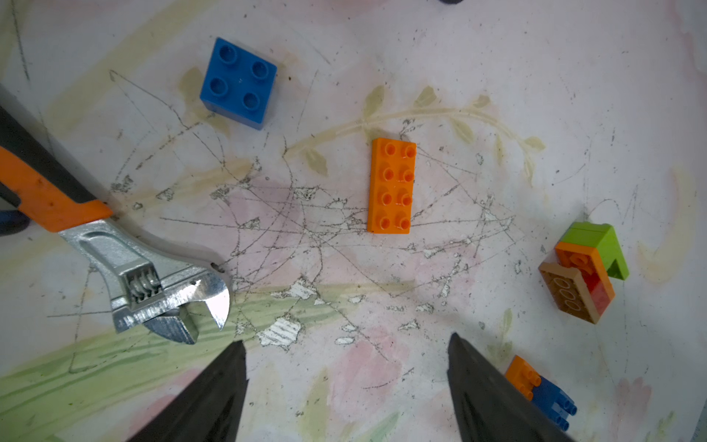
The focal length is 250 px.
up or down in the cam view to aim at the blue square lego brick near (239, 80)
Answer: Up
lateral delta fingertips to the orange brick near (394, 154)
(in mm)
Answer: Right: 31mm
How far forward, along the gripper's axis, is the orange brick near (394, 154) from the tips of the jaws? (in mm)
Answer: Around 108mm
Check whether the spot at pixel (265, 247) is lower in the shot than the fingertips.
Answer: No
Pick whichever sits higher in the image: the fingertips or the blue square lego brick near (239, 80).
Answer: The blue square lego brick near (239, 80)
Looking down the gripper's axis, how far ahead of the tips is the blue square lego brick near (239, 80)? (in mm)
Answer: Around 85mm
